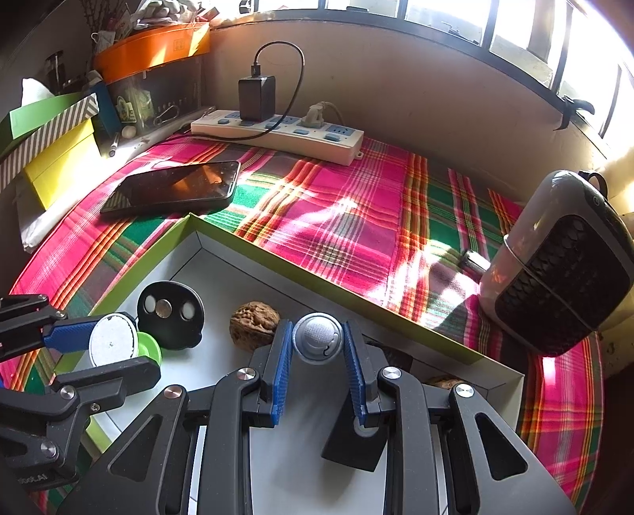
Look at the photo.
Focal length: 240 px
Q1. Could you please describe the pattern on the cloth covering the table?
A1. The cloth has a bright plaid pattern of crossing coloured stripes, mainly pink with green, yellow and black.

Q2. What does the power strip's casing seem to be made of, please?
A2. White plastic

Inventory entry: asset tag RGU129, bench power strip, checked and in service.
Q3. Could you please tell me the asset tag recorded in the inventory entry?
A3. RGU129

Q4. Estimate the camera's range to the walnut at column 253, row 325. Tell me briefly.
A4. Roughly 4.7 inches from the viewpoint.

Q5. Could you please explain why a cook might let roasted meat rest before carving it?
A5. Resting lets the juices settle back into the meat, so less is lost when it is carved.

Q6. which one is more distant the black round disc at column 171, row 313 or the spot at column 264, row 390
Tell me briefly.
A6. The black round disc at column 171, row 313 is further away.

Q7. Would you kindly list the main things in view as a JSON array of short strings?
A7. ["robot gripper", "tablecloth", "open box", "walnut", "smartphone", "power strip", "black plug-in adapter", "cable", "orange-topped container", "window"]

